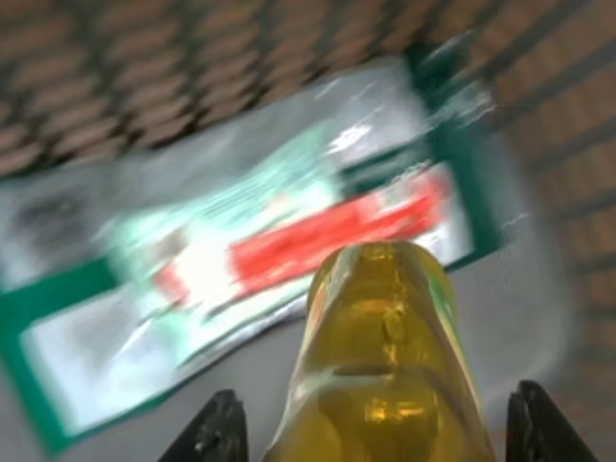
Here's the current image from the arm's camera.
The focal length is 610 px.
Q1. I wonder if point (x=512, y=187) is further away from the camera than point (x=302, y=236).
Options: No | Yes
A1. Yes

Q2. How far away does point (x=562, y=318) sit from the point where this was shot?
Options: 37 centimeters | 17 centimeters
A2. 37 centimeters

Q3. i need the depth for point (x=485, y=339)
Options: 72 centimeters | 36 centimeters
A3. 36 centimeters

